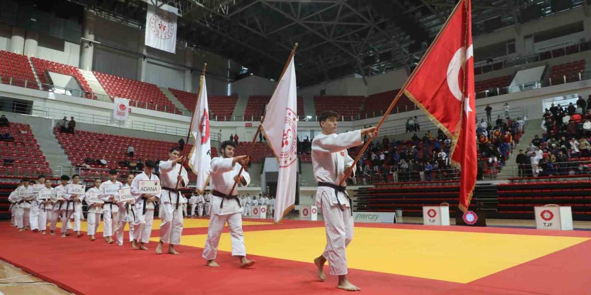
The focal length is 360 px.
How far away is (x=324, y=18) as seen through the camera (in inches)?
1074

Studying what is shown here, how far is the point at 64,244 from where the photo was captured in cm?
756

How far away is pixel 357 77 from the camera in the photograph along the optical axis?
115 ft

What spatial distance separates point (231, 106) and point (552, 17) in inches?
1003

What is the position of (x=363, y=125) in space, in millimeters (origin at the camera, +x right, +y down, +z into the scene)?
(5666, -1837, 29969)

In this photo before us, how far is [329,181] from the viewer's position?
13.0 ft

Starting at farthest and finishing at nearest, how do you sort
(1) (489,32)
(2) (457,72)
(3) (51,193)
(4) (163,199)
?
1. (1) (489,32)
2. (3) (51,193)
3. (4) (163,199)
4. (2) (457,72)

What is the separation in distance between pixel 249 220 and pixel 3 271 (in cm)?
1264

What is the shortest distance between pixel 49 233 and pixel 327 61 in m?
28.4

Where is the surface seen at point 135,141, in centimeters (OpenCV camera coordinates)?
(-1037, -40, 2319)

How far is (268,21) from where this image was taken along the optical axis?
90.8 feet

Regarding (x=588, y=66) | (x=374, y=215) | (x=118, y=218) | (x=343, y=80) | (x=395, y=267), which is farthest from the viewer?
(x=343, y=80)

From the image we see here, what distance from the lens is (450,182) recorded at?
17516 mm

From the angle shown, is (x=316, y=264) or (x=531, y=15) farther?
(x=531, y=15)

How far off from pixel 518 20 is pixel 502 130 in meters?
11.2

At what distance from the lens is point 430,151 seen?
21266mm

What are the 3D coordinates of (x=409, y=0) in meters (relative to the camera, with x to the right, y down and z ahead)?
(7.64, -9.83, 23.92)

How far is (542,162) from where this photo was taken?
49.8 ft

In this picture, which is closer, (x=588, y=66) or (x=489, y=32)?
(x=588, y=66)

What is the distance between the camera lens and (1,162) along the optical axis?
15398 mm

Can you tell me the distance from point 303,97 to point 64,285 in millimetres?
32387

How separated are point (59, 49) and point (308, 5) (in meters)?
18.5

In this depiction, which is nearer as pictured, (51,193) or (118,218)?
(118,218)
